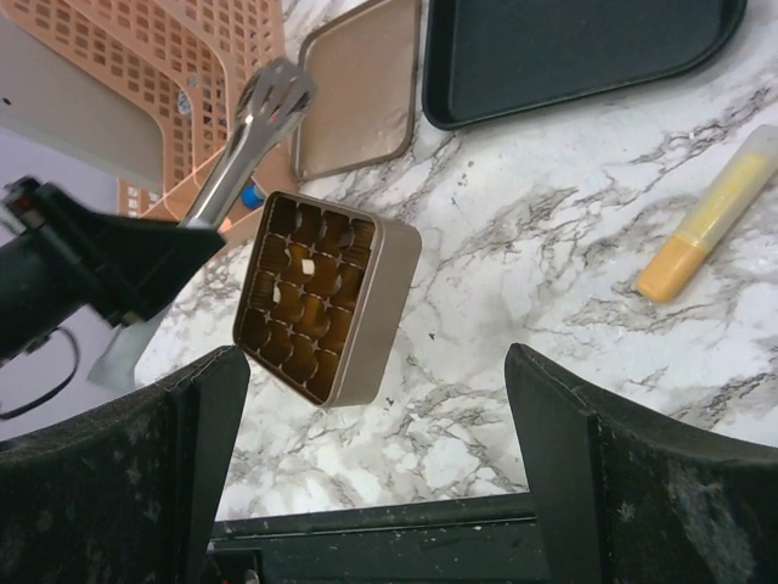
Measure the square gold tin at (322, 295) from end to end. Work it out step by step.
Actual size: about 18.4 cm
Endpoints: (294, 390), (349, 208)
Size in the image = sqrt((349 - 294)^2 + (390 - 208)^2) = 190 px
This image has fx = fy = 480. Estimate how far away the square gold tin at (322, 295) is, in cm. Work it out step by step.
Distance = focal length * actual size / size in the image = 480 * 18.4 / 190 = 46.5 cm
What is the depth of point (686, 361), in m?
0.300
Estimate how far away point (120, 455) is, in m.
0.081
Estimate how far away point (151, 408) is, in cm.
9.4
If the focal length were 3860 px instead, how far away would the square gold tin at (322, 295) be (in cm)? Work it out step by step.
Distance = focal length * actual size / size in the image = 3860 * 18.4 / 190 = 373.8 cm
